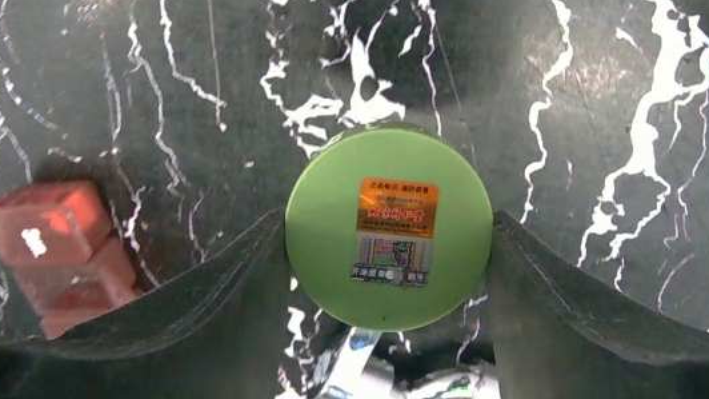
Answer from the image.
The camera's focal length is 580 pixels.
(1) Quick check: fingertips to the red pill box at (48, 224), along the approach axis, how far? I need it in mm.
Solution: around 40 millimeters
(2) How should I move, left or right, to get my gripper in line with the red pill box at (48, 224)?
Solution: left
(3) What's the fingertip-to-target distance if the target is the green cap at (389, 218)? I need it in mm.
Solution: around 17 millimeters
